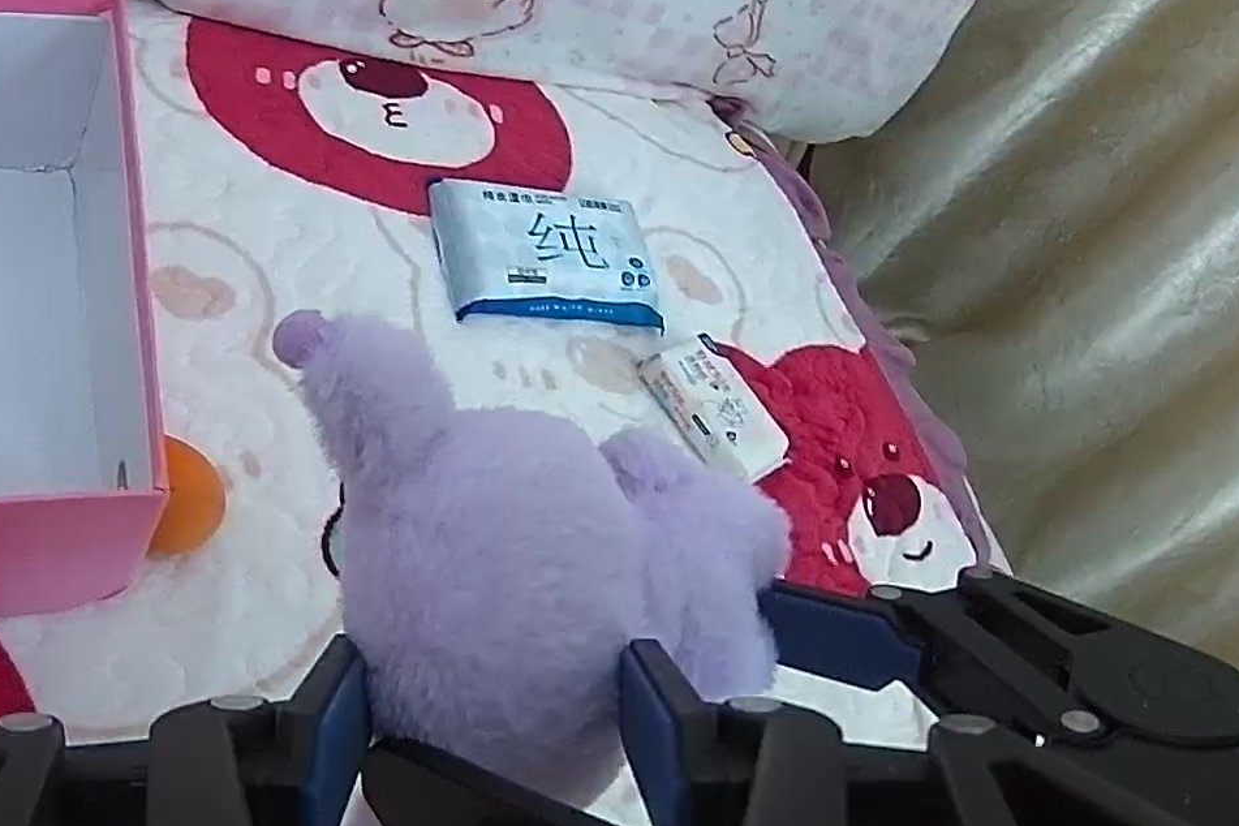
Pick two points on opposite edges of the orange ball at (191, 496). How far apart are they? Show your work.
Physical span ≈ 3.9 cm
Edges: (183, 555), (198, 449)
Span in pixels = √((198 - 183)² + (555 - 449)²) = 107 px
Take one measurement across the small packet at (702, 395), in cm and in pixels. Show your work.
Physical span ≈ 8.2 cm
Edges: (667, 349), (765, 477)
Span in pixels = √((765 - 667)² + (477 - 349)²) = 161 px
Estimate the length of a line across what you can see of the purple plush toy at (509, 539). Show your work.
Physical span ≈ 5.4 cm
Edges: (428, 741), (558, 418)
Span in pixels = √((558 - 428)² + (741 - 418)²) = 348 px
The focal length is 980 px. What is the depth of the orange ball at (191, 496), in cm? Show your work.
Depth = focal length × physical span / span in pixels = 980 × 3.9 / 107 = 35.7 cm
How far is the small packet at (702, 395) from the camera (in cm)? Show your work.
Depth = focal length × physical span / span in pixels = 980 × 8.2 / 161 = 49.9 cm
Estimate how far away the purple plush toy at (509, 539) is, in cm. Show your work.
Depth = focal length × physical span / span in pixels = 980 × 5.4 / 348 = 15.2 cm
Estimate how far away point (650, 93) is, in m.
0.62
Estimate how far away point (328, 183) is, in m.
0.46
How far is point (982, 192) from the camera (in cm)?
83.0
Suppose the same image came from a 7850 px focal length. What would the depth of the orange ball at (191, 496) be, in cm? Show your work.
Depth = focal length × physical span / span in pixels = 7850 × 3.9 / 107 = 286.1 cm
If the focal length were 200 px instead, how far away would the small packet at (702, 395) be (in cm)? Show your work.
Depth = focal length × physical span / span in pixels = 200 × 8.2 / 161 = 10.2 cm
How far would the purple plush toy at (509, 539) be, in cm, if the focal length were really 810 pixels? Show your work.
Depth = focal length × physical span / span in pixels = 810 × 5.4 / 348 = 12.6 cm
